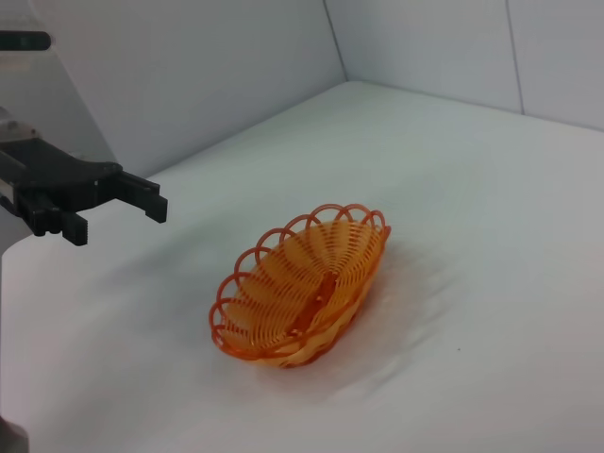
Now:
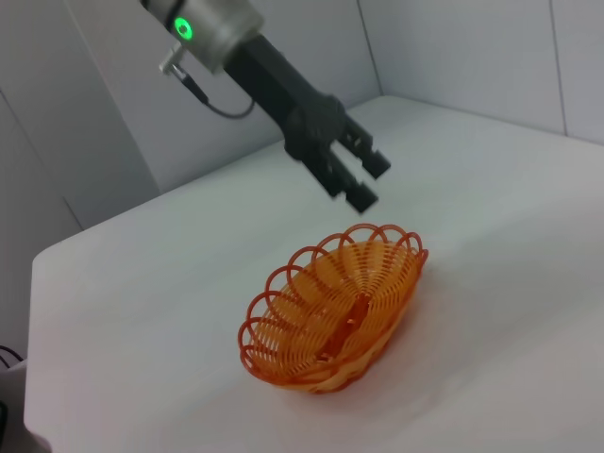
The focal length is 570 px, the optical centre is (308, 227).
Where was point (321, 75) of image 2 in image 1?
[286, 61]
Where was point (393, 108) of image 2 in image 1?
[357, 93]
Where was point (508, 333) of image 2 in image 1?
[466, 303]
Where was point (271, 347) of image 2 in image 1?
[242, 326]
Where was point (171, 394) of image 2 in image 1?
[144, 376]
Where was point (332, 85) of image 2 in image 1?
[298, 72]
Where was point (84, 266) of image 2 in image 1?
[53, 258]
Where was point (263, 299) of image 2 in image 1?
[233, 281]
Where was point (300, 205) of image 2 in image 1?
[268, 190]
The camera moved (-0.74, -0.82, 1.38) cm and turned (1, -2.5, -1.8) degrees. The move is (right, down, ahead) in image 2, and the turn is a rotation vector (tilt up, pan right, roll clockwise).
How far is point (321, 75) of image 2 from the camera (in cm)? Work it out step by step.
Match in image 1: (286, 61)
Lens distortion: small
Without the rotation = (286, 61) rotated by (-1, 2.5, 1.8) degrees = (316, 72)
Parallax in x = 316 - 321 = -5 px, too small to triangulate
Depth: about 99.2 cm
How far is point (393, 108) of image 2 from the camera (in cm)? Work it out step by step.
Match in image 1: (357, 93)
Lens distortion: small
Without the rotation = (357, 93) rotated by (-1, 2.5, 1.8) degrees = (386, 105)
Parallax in x = 386 - 393 = -7 px, too small to triangulate
Depth: about 95.0 cm
